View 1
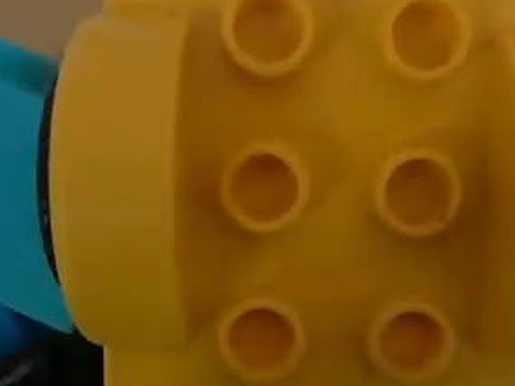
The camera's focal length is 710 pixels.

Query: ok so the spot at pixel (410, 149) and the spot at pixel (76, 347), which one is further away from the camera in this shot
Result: spot at pixel (76, 347)
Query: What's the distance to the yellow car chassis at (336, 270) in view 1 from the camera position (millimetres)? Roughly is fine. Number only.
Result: 73
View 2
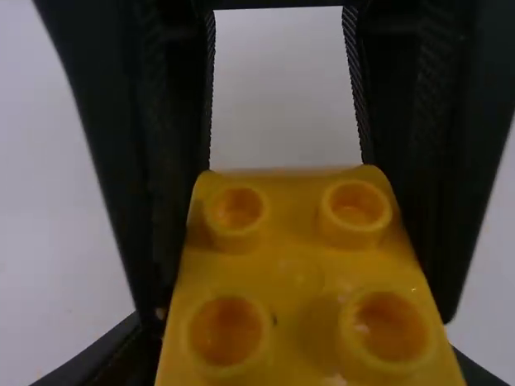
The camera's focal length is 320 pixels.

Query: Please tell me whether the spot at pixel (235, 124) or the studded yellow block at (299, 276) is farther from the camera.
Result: spot at pixel (235, 124)
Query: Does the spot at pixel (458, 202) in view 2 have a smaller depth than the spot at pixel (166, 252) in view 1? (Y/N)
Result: Y.
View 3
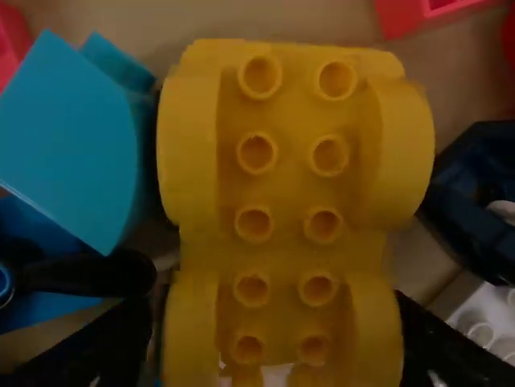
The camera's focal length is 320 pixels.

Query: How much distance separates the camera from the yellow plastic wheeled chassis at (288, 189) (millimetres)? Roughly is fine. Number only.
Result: 70
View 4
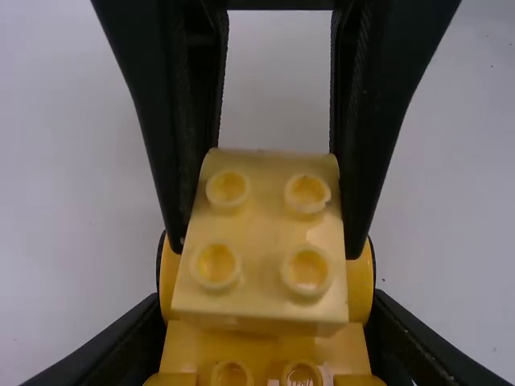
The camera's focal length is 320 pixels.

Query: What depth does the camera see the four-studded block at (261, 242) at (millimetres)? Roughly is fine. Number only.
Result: 68
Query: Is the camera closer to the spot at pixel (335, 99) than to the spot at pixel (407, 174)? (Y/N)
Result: Y.
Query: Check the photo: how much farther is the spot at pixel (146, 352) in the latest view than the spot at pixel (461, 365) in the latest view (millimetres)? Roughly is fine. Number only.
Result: 23
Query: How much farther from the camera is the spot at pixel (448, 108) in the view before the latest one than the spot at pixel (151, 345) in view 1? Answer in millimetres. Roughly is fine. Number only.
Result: 25
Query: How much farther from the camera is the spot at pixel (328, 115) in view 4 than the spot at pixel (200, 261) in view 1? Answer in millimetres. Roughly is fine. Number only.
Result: 93
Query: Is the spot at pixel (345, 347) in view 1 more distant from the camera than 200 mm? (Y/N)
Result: N.
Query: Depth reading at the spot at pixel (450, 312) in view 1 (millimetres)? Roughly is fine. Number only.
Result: 72
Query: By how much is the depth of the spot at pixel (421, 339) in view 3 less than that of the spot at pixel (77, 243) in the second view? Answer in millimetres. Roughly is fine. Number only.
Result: 56
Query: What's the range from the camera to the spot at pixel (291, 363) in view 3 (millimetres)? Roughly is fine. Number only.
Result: 78
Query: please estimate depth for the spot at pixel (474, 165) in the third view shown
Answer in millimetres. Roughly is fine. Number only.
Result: 92
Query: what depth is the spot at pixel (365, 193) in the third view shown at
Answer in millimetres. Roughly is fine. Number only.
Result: 68
